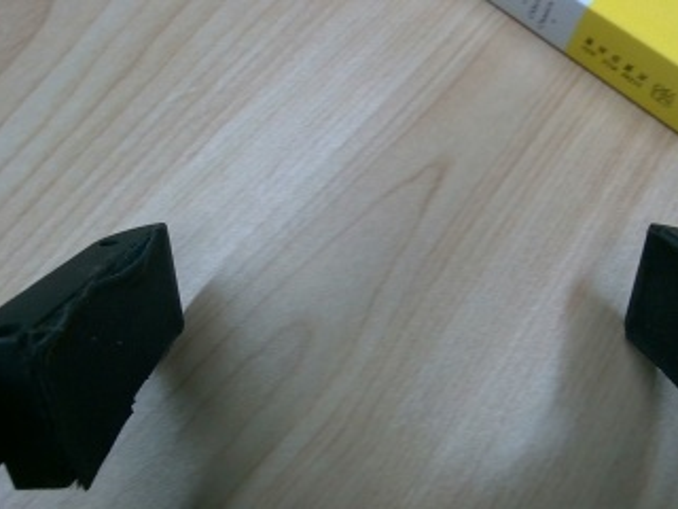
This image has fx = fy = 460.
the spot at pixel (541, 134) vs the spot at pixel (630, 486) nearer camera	the spot at pixel (630, 486)
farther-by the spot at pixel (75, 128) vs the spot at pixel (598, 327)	3 cm
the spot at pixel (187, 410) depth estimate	9 cm
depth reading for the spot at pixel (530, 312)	10 cm
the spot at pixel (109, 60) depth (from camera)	13 cm
